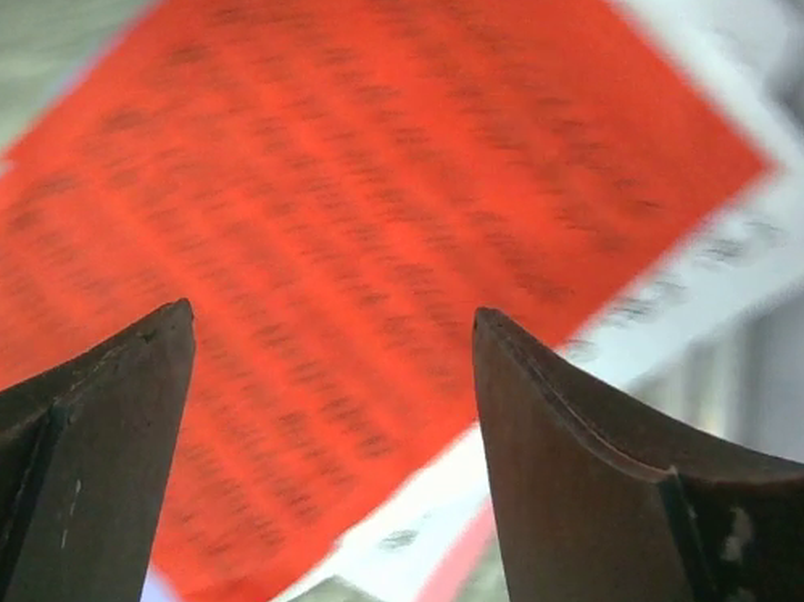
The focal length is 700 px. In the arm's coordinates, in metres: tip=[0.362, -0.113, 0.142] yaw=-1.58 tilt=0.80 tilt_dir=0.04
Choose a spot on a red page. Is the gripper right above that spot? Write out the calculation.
Red page: at (384, 140)
Where the gripper would land: (359, 256)
Gap right in the image ~ 0.011 m
Gap up in the image ~ 0.046 m
Image right, in the arm's axes = (cos(yaw), sin(yaw)) = (cos(-1.58), sin(-1.58)) = (-0.009, -1.000)
Image up, in the arm's axes = (-sin(yaw), cos(yaw)) = (1.000, -0.009)
Move = gap right * image right + gap up * image up = 0.011 * (-0.009, -1.000) + 0.046 * (1.000, -0.009) = (0.046, -0.011) m
Goal = tip + move = (0.362, -0.113) + (0.046, -0.011) = (0.408, -0.124) m
Length of the move = sqrt(0.046**2 + (-0.011)**2) = 0.047 m
Lined up (within 0.02 m)? 0.047 >= 0.02, so no
